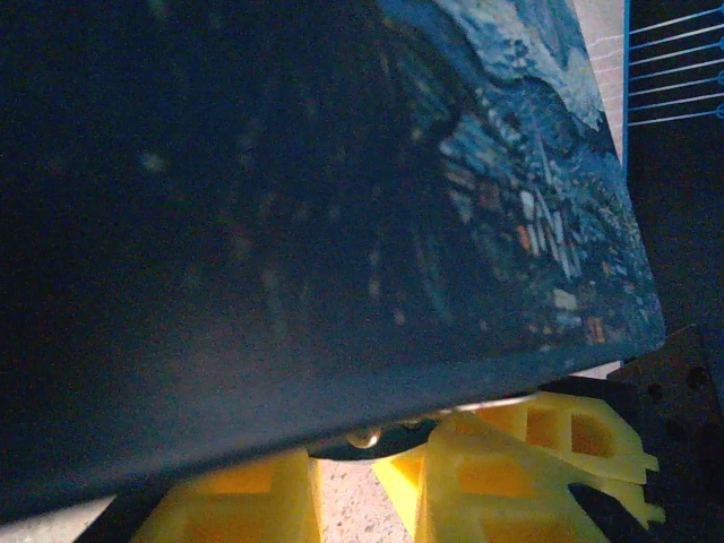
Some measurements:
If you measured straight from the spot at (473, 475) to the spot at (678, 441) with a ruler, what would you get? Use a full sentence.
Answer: The direct distance between the spot at (473, 475) and the spot at (678, 441) works out to 0.082 metres.
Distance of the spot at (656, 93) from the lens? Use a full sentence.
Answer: The z-distance from the camera to the spot at (656, 93) is 0.545 metres.
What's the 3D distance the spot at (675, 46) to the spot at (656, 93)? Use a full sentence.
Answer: From the spot at (675, 46) to the spot at (656, 93) it is 0.053 metres.
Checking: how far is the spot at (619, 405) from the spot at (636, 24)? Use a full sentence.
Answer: The distance from the spot at (619, 405) to the spot at (636, 24) is 0.619 metres.
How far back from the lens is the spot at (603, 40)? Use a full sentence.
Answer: From the lens, the spot at (603, 40) is about 0.442 metres away.
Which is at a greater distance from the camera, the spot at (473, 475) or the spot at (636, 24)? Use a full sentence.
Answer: Looking at the spot at (473, 475) and the spot at (636, 24), the one further back is the spot at (636, 24).
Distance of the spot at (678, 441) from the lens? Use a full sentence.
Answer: The spot at (678, 441) lies at roughly 0.114 metres from the camera.
